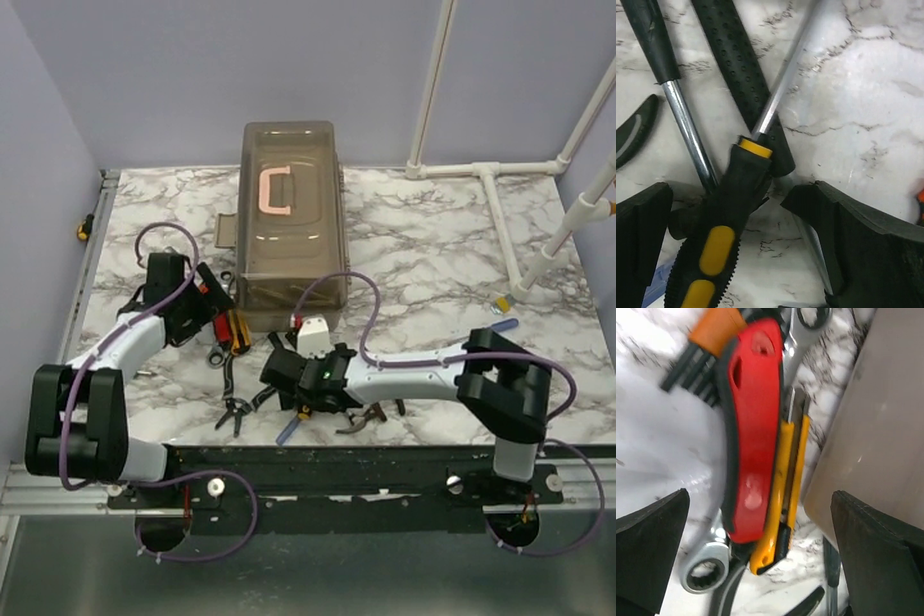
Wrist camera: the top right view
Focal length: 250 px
pixel (767, 107) vs pixel (625, 217), which is further away Answer: pixel (767, 107)
Looking at this photo, what's the depth of the black dimpled grip near (737, 70)? Answer: approx. 121 mm
For this image, is pixel (759, 98) less than 310 mm away from the camera? Answer yes or no. Answer: yes
What's the distance from my viewpoint to pixel (653, 66)? Answer: approx. 121 mm
Of pixel (914, 123) and pixel (766, 189), which sits deeper in the scene? Answer: pixel (914, 123)
Find the distance between pixel (831, 59) and the camera. Answer: approx. 137 mm
